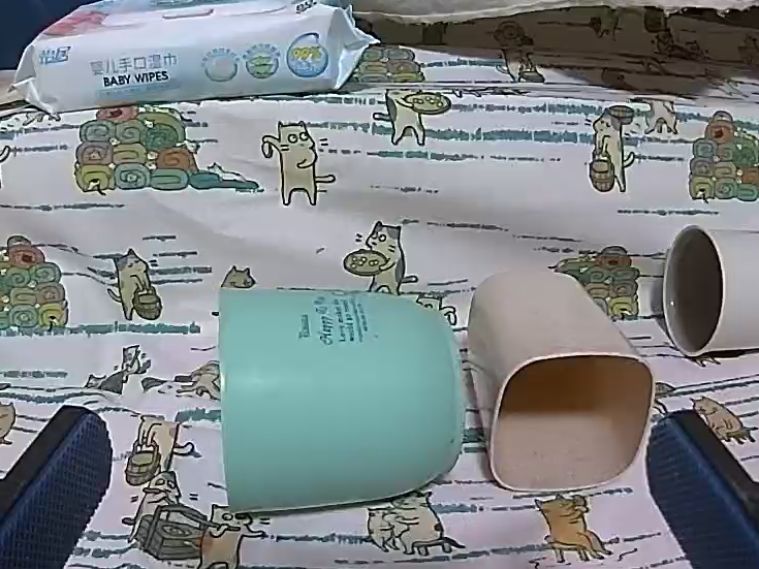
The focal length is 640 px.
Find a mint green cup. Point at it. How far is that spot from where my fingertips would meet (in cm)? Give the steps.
Where the fingertips would meet: at (373, 393), depth ≈ 13.1 cm
Mint green cup: at (340, 388), depth ≈ 21.4 cm
Ahead = object depth - fingertip depth = 21.4 - 13.1 = 8.3 cm
Right of the fingertips ≈ -1.1 cm
Down from the fingertips ≈ 2.1 cm
Distance = sqrt(ahead^2 + right^2 + down^2) = sqrt(8.3^2 + (-1.1)^2 + 2.1^2) = 8.6 cm
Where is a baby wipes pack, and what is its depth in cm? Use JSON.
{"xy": [254, 39], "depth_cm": 34.5}
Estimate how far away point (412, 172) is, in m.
0.373
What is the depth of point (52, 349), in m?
0.372
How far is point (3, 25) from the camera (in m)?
0.372
